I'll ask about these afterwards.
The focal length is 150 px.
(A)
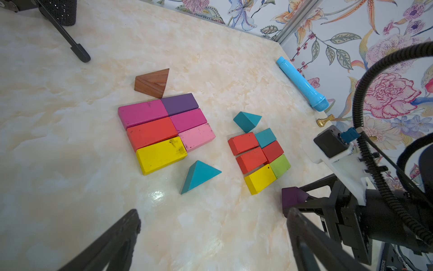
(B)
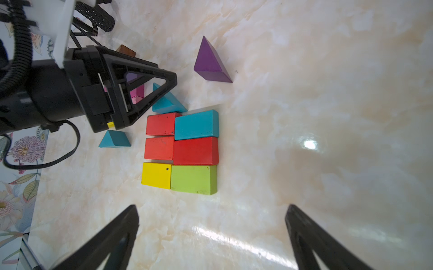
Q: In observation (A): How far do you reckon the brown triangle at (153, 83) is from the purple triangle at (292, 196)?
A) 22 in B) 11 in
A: B
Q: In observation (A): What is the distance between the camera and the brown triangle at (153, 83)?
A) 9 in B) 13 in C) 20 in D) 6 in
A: A
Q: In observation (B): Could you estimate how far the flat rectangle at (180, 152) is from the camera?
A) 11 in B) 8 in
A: B
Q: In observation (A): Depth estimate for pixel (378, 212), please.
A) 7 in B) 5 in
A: A
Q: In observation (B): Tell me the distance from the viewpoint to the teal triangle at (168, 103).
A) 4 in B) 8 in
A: B
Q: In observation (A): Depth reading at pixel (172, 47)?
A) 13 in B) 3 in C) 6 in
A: A
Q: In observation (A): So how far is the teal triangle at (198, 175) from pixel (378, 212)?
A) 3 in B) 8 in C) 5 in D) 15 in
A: B
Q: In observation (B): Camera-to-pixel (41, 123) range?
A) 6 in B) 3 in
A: A
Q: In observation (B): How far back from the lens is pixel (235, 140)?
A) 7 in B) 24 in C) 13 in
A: A
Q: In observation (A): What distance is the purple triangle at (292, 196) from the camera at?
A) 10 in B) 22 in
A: A
